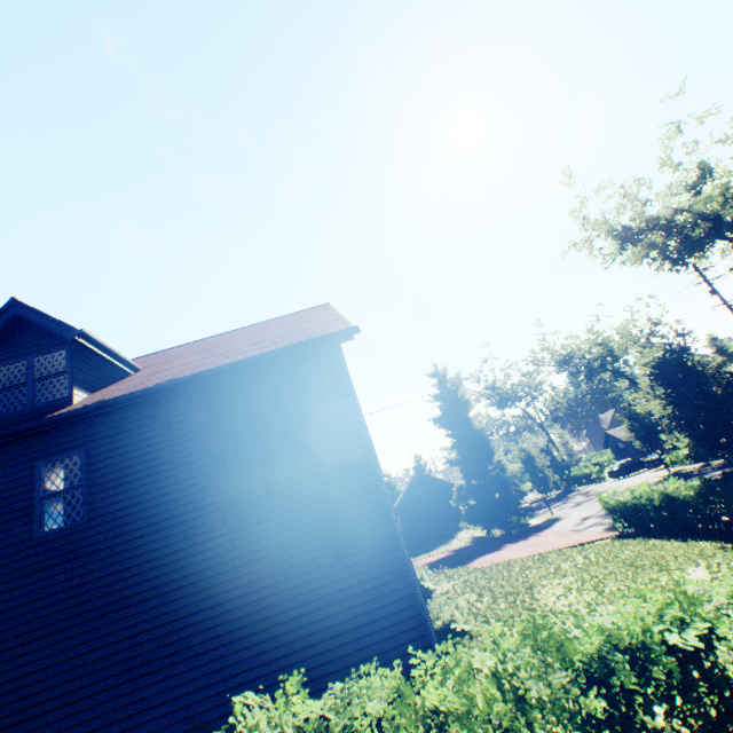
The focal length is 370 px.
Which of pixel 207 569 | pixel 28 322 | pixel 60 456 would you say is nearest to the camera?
pixel 207 569

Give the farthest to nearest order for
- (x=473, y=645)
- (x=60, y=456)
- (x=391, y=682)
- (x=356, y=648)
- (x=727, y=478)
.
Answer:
(x=727, y=478) → (x=60, y=456) → (x=356, y=648) → (x=473, y=645) → (x=391, y=682)

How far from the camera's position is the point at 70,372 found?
915 centimetres

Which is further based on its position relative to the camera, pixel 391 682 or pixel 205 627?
pixel 205 627

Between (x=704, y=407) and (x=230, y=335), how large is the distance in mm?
18509

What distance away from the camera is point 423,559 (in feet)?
81.5

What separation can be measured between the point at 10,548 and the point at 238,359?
19.1ft

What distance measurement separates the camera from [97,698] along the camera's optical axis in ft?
21.2

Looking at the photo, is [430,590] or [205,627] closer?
[205,627]

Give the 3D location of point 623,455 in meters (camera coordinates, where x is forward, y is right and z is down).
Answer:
(51.91, 36.42, 12.57)

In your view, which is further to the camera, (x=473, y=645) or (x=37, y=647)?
(x=37, y=647)

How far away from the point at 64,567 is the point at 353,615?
5.79 metres

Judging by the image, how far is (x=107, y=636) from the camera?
22.3ft

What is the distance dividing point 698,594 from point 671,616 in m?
0.37

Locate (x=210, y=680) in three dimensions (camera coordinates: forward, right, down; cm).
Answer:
(652, -278, 559)

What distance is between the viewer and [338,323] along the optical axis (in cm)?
1002

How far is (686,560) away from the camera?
32.8 feet

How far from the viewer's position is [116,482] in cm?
789

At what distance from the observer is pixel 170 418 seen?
332 inches

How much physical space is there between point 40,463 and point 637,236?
36102mm

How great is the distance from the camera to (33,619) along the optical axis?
693cm

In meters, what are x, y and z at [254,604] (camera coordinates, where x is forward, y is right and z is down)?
(6.96, -2.12, 4.52)

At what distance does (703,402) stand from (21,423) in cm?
2150
